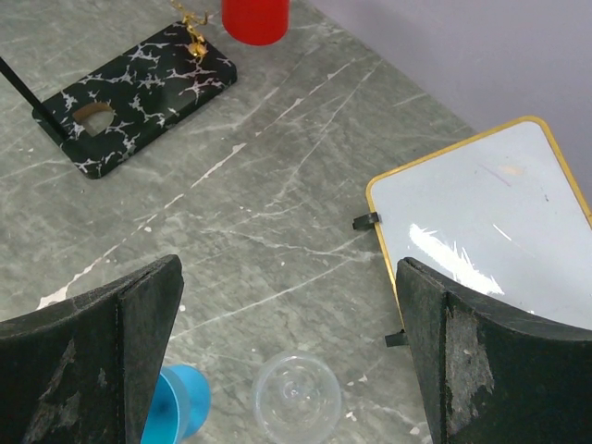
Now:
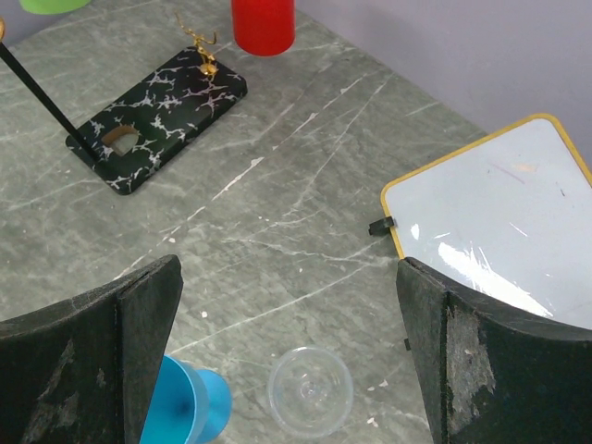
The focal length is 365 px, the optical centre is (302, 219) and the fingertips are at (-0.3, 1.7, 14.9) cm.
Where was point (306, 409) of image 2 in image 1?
[288, 409]
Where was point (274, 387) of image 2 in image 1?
[260, 390]
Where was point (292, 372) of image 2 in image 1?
[276, 372]
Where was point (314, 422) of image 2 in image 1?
[296, 423]
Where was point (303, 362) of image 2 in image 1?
[288, 363]
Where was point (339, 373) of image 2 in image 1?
[325, 375]
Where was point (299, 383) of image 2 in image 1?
[282, 383]
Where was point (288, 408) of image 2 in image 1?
[269, 407]
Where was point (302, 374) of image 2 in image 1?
[284, 372]
